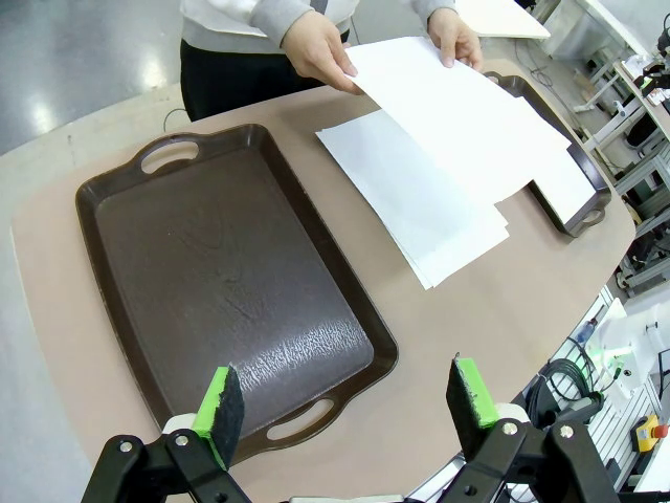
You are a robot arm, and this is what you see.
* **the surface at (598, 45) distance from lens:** 102 inches
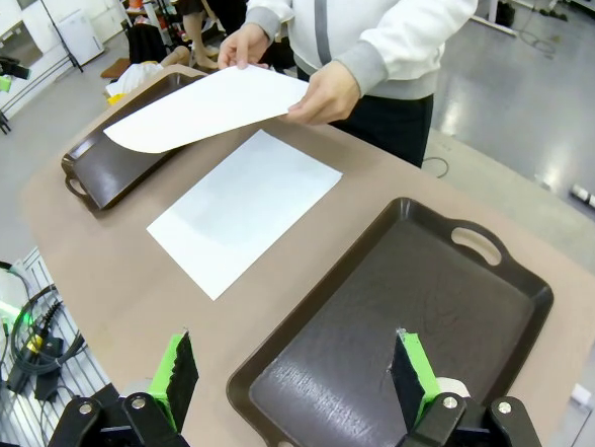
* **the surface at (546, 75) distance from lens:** 83 inches
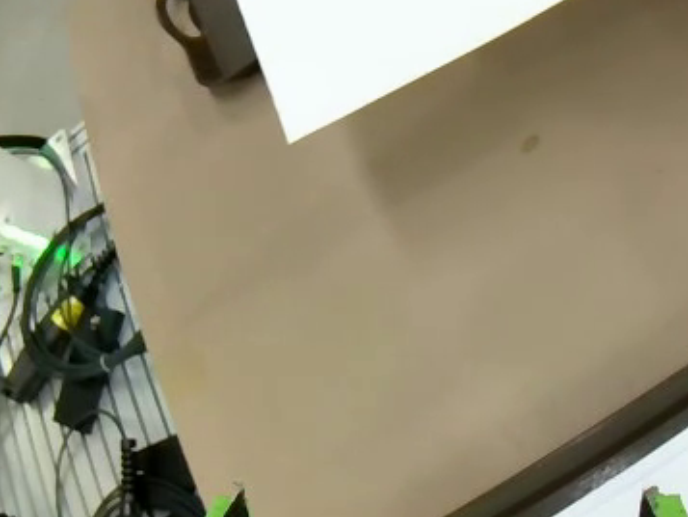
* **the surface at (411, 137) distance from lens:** 21 inches
